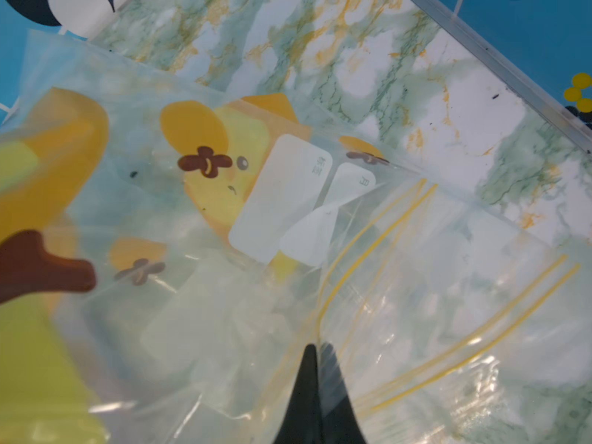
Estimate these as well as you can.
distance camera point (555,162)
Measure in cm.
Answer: 16
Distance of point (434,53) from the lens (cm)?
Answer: 19
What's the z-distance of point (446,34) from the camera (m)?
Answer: 0.19
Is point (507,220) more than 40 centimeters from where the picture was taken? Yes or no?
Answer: No
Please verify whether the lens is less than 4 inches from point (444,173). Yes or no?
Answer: No
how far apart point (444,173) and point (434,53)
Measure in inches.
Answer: 4
